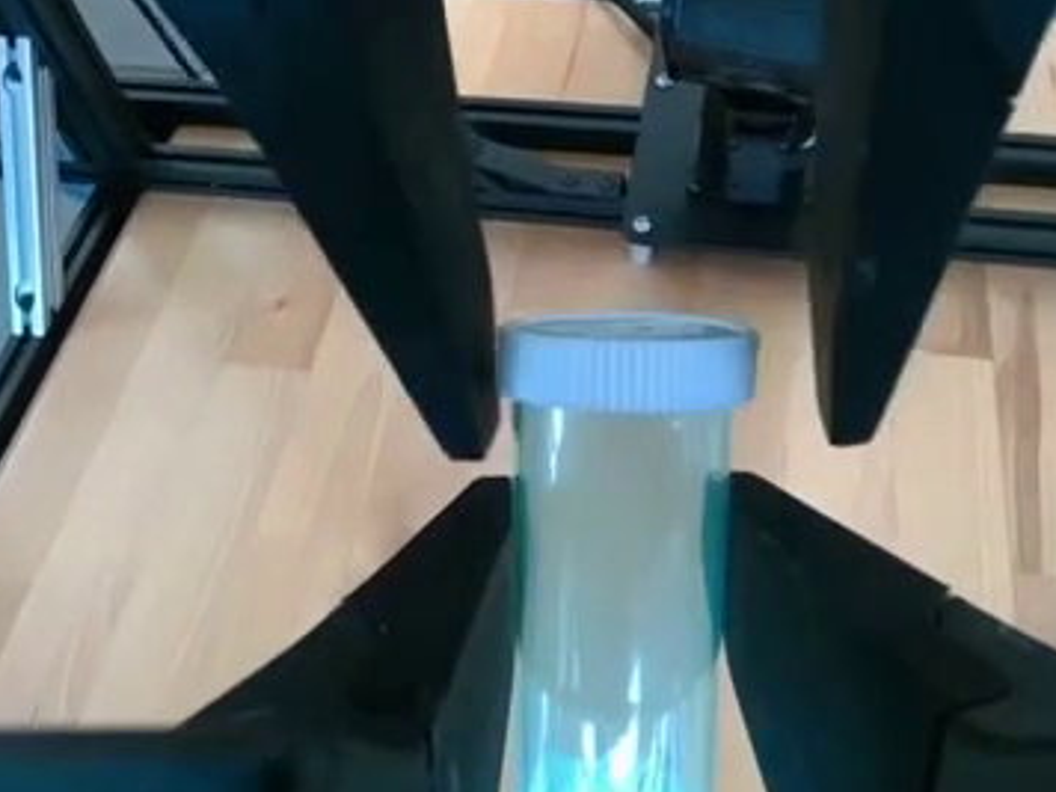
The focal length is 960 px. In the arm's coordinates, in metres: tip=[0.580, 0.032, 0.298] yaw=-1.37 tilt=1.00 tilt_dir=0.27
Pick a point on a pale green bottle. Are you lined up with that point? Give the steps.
Pale green bottle: at (624, 571)
Spot straight below the gripper: (629, 516)
Offset right in the picture ≈ 0.000 m
Offset up in the picture ≈ -0.011 m
Picture right, in the arm's axes = (cos(yaw), sin(yaw)) = (cos(-1.37), sin(-1.37)) = (0.199, -0.980)
Picture up, in the arm's axes = (-sin(yaw), cos(yaw)) = (0.980, 0.199)
Move = offset right × picture right + offset up × picture up = 0.000 × (0.199, -0.980) + (-0.011) × (0.980, 0.199) = (-0.011, -0.002) m
New position = tip + move = (0.580, 0.032) + (-0.011, -0.002) = (0.569, 0.030) m
Length of the move = √((-0.011)² + (-0.002)²) = 0.011 m
Lined up (within 0.02 m)? 0.011 < 0.02, so yes
